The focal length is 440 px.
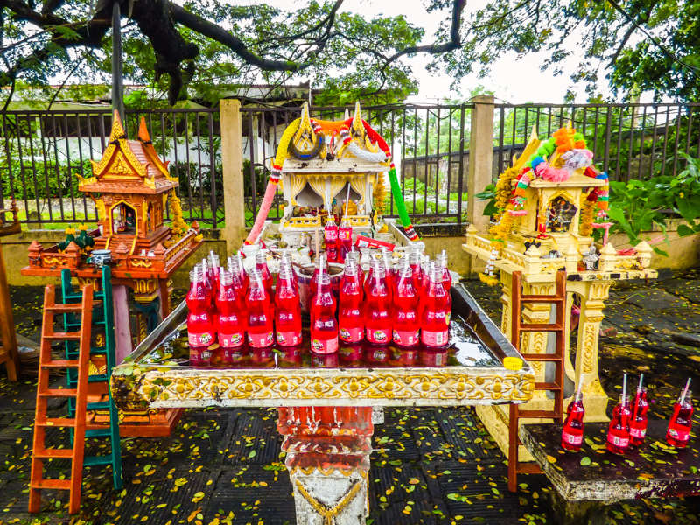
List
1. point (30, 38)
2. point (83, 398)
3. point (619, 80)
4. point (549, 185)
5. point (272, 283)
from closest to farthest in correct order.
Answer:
point (272, 283)
point (83, 398)
point (549, 185)
point (30, 38)
point (619, 80)

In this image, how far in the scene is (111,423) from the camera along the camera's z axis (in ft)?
10.3

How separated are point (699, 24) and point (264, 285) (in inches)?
441

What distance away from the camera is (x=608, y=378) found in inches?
183

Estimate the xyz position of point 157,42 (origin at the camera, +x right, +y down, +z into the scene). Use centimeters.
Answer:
(-343, -394, 780)

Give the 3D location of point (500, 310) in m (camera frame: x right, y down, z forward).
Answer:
(2.39, 0.76, 6.92)

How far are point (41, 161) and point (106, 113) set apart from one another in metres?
2.94

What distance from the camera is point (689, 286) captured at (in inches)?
309

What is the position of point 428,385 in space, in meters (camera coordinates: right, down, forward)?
(0.36, 0.56, 2.00)

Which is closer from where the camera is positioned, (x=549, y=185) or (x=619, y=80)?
(x=549, y=185)

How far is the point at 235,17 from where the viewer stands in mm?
9102

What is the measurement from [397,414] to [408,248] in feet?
5.92

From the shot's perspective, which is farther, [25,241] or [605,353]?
[25,241]

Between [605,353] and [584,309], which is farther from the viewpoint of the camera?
[605,353]

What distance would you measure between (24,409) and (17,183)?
7729mm

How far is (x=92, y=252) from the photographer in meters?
3.76

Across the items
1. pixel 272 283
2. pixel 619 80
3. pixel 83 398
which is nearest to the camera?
pixel 272 283

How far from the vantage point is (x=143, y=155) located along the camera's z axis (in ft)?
13.4

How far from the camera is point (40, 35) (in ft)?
22.5

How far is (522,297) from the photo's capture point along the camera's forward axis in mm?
3062

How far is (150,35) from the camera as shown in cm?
759

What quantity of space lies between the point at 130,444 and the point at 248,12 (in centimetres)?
870

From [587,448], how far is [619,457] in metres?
0.17
